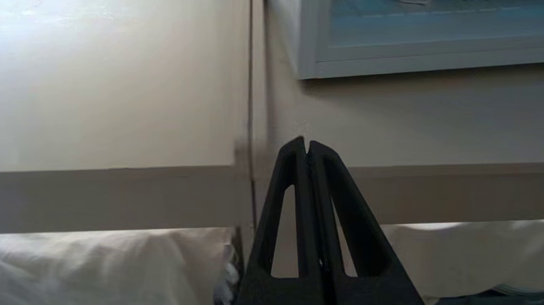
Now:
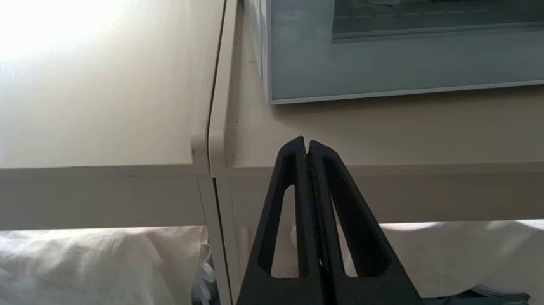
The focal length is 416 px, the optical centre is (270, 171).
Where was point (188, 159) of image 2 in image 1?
[230, 161]
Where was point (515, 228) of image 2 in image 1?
[541, 228]
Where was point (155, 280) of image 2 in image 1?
[178, 281]
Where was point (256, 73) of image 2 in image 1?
[287, 73]
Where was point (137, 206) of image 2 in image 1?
[174, 208]
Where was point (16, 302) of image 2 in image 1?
[38, 303]
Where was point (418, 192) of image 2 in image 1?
[457, 192]
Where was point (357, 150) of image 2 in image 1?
[397, 151]
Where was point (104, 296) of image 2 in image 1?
[127, 297]
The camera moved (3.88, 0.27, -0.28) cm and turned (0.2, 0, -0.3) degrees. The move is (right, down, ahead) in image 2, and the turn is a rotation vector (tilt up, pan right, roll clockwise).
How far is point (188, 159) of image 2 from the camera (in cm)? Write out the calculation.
In image 1: (230, 161)
Lens distortion: small
With the camera's turn undone = (230, 161) rotated by (-0.2, 0, 0.3) degrees = (230, 162)
Disparity in x = 230 - 188 = 42 px
Pixels from centre = 230 - 270 = -40 px
Depth = (focal length * move right - pixels from centre * move ahead) / disparity = (416 * 3.88 - (-40) * (-0.28)) / 42 = (1614.08 - 11.2) / 42 = 1602.88 / 42 = 38.2 cm
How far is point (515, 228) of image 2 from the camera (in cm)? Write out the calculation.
In image 1: (541, 228)
Lens distortion: small
With the camera's turn undone = (541, 228) rotated by (-0.2, 0, 0.3) degrees = (541, 231)
Disparity in x = 541 - 515 = 26 px
Pixels from centre = 541 - 270 = 271 px
Depth = (focal length * move right - pixels from centre * move ahead) / disparity = (416 * 3.88 - 271 * (-0.28)) / 26 = (1614.08 - (-75.88)) / 26 = 1689.96 / 26 = 65.0 cm
